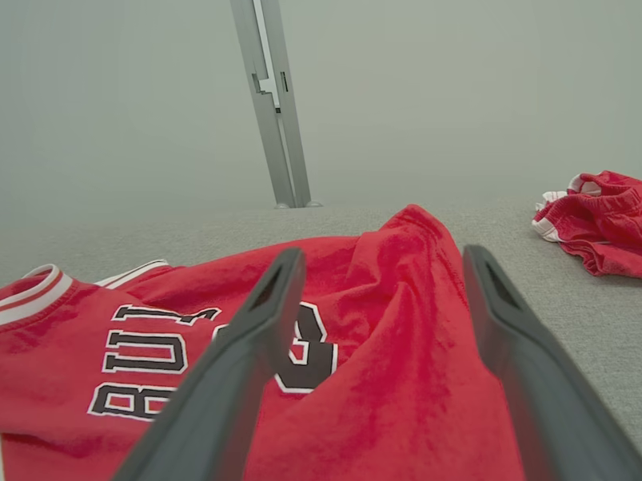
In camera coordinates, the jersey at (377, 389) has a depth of 0.234 metres.
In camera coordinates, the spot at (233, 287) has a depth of 0.333 metres.
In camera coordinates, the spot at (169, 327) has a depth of 0.279 metres.
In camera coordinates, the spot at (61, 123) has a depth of 0.845 metres.
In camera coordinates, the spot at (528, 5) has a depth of 0.605 metres.
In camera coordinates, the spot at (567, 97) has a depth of 0.664 metres.
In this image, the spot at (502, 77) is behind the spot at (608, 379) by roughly 0.442 metres.
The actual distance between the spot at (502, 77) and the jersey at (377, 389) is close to 0.647 metres.
